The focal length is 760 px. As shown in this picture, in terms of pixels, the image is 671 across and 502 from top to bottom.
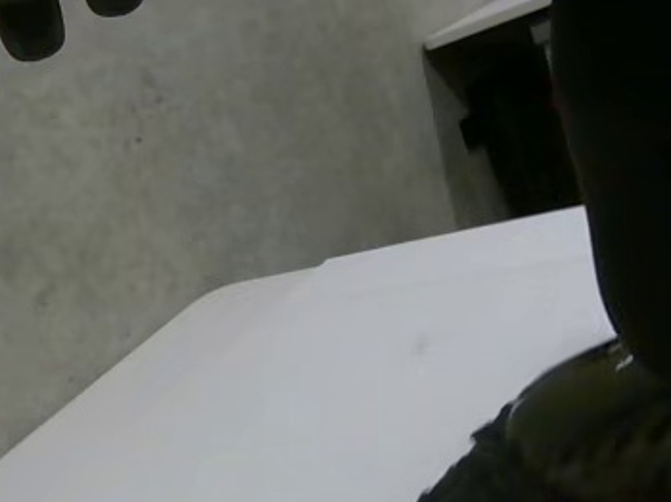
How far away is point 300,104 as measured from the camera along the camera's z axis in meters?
1.241

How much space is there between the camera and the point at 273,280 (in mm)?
889

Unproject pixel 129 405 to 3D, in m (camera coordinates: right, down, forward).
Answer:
(-0.188, 0.141, 0.668)

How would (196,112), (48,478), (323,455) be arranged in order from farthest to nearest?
(196,112) > (48,478) > (323,455)

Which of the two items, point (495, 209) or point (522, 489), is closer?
point (522, 489)

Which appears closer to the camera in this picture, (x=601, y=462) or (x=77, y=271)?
(x=601, y=462)

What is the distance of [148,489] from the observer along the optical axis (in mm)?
497

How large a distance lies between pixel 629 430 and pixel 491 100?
5.820 feet

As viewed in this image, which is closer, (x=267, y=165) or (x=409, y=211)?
(x=267, y=165)

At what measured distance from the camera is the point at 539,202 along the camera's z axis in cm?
196.4

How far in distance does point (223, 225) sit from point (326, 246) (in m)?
0.263

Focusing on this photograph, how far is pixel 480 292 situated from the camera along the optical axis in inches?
24.26

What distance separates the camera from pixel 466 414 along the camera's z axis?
0.450 meters

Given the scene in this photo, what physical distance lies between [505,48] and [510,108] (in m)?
0.142

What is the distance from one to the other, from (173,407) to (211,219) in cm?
41.5

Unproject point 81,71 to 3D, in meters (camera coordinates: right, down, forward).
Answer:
(-0.291, -0.206, 0.844)

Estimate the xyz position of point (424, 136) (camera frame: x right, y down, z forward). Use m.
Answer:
(0.187, -0.244, 1.659)

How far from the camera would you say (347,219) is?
1315 mm

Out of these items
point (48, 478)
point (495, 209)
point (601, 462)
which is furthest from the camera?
point (495, 209)

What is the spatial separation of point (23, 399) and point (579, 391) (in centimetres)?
62.3

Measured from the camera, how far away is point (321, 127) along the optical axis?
1.284 meters

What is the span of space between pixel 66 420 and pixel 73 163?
11.25 inches

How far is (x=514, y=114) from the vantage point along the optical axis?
6.253 ft
